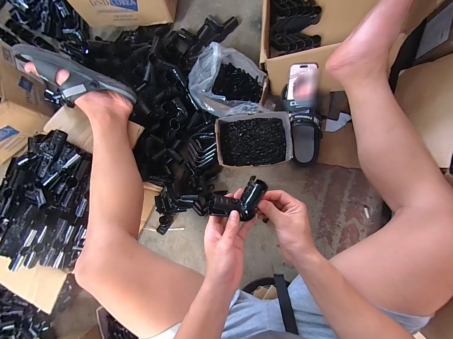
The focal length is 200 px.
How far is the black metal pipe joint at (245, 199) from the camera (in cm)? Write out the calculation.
Opposite edges: (208, 214), (267, 186)
Actual size ~ 11.8 cm
Size in the image = sqrt((267 - 208)**2 + (214 - 186)**2) = 65 px
Depth = focal length * actual size / size in the image = 200 * 11.8 / 65 = 36.3 cm
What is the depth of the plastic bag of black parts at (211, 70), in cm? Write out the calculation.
Opposite edges: (188, 76), (266, 76)
Actual size ~ 23.4 cm
Size in the image = 266 - 188 = 78 px
Depth = focal length * actual size / size in the image = 200 * 23.4 / 78 = 60.0 cm
